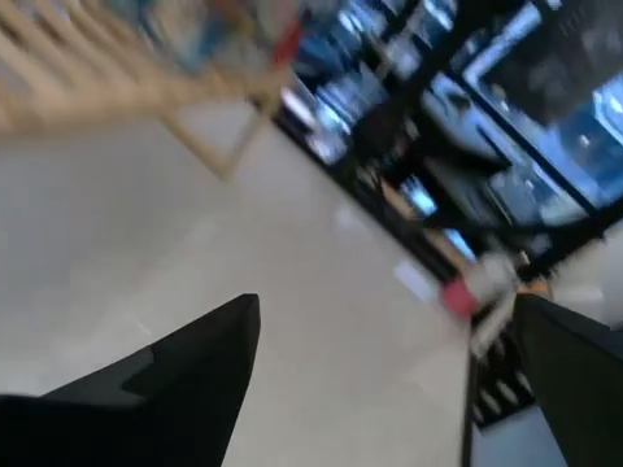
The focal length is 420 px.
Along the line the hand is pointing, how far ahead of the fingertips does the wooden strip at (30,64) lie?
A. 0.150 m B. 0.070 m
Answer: A. 0.150 m
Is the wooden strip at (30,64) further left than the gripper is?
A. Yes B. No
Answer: A. Yes
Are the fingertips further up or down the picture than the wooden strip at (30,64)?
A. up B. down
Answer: B. down
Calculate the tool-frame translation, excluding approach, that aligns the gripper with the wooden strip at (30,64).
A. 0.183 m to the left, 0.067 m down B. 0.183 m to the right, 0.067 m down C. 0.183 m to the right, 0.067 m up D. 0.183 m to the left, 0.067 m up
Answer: D. 0.183 m to the left, 0.067 m up
